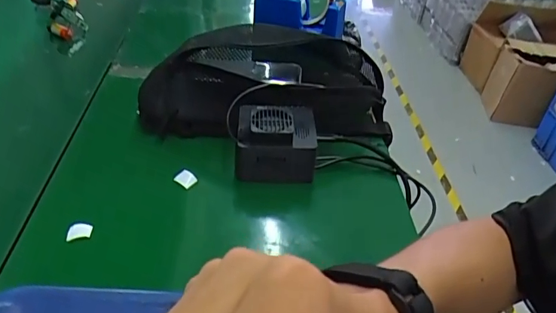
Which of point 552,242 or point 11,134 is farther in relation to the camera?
point 11,134

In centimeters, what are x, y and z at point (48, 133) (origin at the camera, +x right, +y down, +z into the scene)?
(-29.3, -2.9, 57.1)

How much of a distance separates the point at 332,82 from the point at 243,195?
259mm

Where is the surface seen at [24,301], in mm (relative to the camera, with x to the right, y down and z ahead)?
(-166, 96, 294)

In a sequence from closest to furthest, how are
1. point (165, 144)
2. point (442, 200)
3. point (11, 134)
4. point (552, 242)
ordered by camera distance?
1. point (552, 242)
2. point (165, 144)
3. point (11, 134)
4. point (442, 200)

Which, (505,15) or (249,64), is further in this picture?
(505,15)

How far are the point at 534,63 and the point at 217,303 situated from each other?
223.1cm

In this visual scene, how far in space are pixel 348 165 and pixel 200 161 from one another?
0.176 meters

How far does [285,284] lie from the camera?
139mm

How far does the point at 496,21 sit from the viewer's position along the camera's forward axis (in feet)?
8.332

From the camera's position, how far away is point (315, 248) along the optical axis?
0.385 m

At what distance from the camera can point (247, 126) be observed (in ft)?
1.409

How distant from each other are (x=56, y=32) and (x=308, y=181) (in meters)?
0.467

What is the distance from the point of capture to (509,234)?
0.334m

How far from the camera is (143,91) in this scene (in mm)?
470

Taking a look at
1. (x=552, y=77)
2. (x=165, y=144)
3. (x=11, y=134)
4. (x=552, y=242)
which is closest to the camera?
(x=552, y=242)

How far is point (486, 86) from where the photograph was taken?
2.258m

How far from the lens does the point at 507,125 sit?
6.889 feet

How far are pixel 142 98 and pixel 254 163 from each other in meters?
0.146

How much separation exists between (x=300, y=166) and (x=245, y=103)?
0.097 m

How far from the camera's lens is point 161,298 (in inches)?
11.89

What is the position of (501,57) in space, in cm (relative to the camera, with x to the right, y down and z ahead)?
(113.5, -50.3, 227.4)
